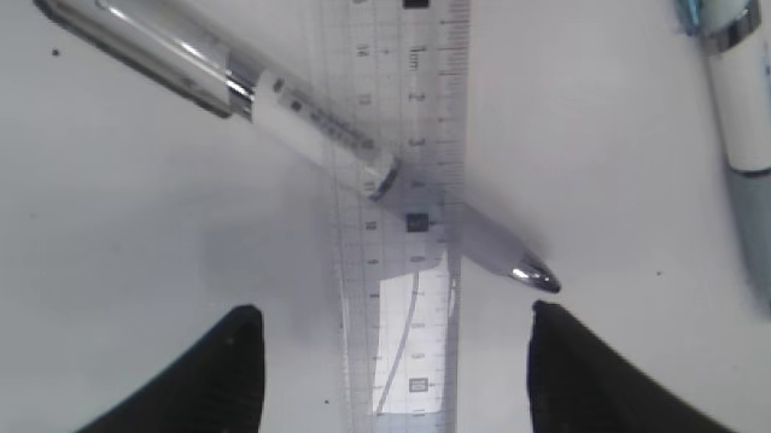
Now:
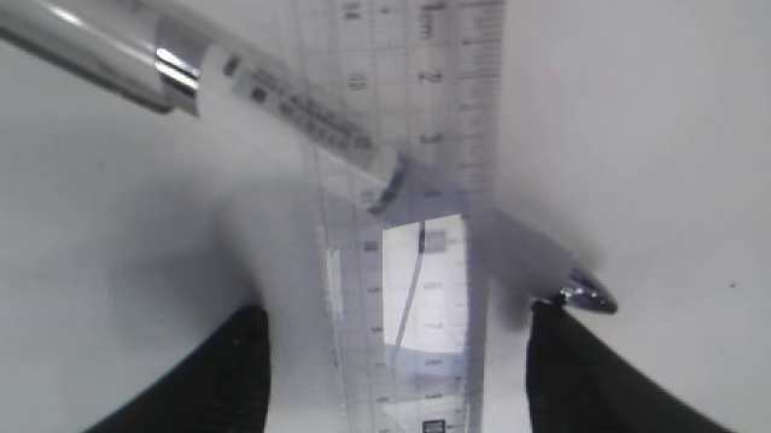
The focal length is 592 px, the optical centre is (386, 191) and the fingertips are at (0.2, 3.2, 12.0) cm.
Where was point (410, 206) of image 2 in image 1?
[401, 195]
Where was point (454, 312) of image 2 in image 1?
[434, 282]
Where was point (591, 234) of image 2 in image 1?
[540, 227]
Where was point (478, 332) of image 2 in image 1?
[453, 299]
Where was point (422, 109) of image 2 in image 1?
[411, 120]
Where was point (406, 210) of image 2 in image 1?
[397, 197]
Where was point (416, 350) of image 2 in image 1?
[405, 313]
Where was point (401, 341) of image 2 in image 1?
[393, 307]
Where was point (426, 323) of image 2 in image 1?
[413, 291]
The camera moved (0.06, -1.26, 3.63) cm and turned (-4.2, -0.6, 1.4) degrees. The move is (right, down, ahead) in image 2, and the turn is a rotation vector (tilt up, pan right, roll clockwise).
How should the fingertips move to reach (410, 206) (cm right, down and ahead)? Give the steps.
Same point in image 1: (401, 195)
Lens distortion: small
Without the rotation = (401, 195) rotated by (4.2, 0.6, -1.4) degrees = (407, 151)
Shift in y = 151 - 206 = -55 px
Pixels from centre = 151 - 191 = -40 px
Depth = (focal length * move down - pixels from centre * move ahead) / shift = (592 * (-1.26) - (-40) * 3.63) / (-55) = (-745.92 - (-145.2)) / (-55) = -600.72 / (-55) = 10.9 cm
Right of the camera = (x - centre x) * depth / focal length = (410 - 386) * 10.9 / 592 = 0.4 cm
Down from the camera = (y - centre y) * depth / focal length = (206 - 191) * 10.9 / 592 = 0.3 cm
Offset = (right, down, depth) - fingertips = (0.4, 0.3, 10.9) - (0.2, 3.2, 12.0) = (0.2, -2.9, -1.1) cm
If I closed now, would that point be between the fingertips? no
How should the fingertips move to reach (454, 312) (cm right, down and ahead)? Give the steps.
Same point in image 1: (434, 282)
Lens distortion: small
Without the rotation = (434, 282) rotated by (4.2, 0.6, -1.4) degrees = (441, 237)
Shift in y = 237 - 312 = -75 px
Pixels from centre = 237 - 191 = 46 px
Depth = (focal length * move down - pixels from centre * move ahead) / shift = (592 * (-1.26) - 46 * 3.63) / (-75) = (-745.92 - 166.98) / (-75) = -912.9 / (-75) = 12.2 cm
Right of the camera = (x - centre x) * depth / focal length = (454 - 386) * 12.2 / 592 = 1.4 cm
Down from the camera = (y - centre y) * depth / focal length = (312 - 191) * 12.2 / 592 = 2.5 cm
Offset = (right, down, depth) - fingertips = (1.4, 2.5, 12.2) - (0.2, 3.2, 12.0) = (1.2, -0.7, 0.2) cm
If I closed now, would that point be between the fingertips? yes
